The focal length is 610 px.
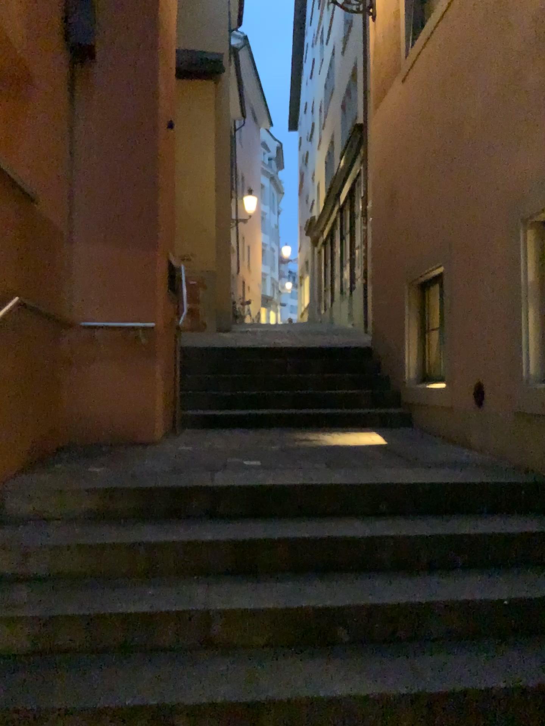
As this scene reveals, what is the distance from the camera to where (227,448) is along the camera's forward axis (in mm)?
3836

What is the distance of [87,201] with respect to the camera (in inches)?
167

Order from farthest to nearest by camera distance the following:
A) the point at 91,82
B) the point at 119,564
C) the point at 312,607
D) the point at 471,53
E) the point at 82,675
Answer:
the point at 91,82, the point at 471,53, the point at 119,564, the point at 312,607, the point at 82,675

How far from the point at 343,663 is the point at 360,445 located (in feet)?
6.68

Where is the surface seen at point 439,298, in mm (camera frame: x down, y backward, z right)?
(-432, -4566, 1269)

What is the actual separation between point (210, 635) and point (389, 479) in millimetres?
1223

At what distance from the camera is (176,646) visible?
7.11 ft

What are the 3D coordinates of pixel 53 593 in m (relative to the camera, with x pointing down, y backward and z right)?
(0.90, -2.31, -0.83)

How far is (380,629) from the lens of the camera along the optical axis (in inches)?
89.6

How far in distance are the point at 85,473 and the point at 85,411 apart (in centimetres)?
129

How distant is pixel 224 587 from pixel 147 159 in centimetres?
312

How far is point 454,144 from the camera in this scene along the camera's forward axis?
4.31 meters

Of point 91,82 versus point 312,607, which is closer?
point 312,607

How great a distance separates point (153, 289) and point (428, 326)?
7.12ft

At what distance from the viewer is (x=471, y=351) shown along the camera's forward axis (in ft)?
13.2

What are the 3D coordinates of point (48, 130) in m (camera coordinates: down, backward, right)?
(-1.44, -3.89, -1.43)

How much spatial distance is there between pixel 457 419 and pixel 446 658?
7.68ft

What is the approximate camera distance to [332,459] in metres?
3.52

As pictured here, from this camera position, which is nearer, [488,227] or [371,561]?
[371,561]

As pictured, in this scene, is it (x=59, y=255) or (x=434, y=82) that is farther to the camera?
(x=434, y=82)

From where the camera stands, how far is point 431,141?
4.76m

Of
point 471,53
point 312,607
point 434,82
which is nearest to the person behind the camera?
point 312,607

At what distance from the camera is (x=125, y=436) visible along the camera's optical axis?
4.19 meters
